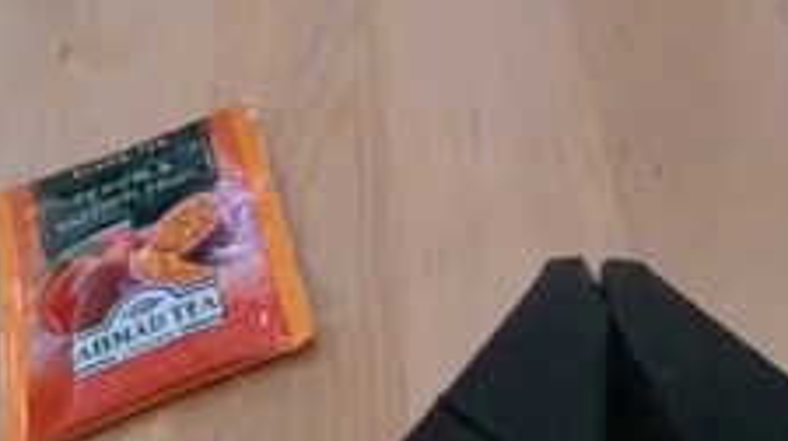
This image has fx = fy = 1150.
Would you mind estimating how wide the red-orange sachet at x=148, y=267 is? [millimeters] It's about 63 millimeters across.
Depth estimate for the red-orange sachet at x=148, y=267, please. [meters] Looks like 0.247 meters.
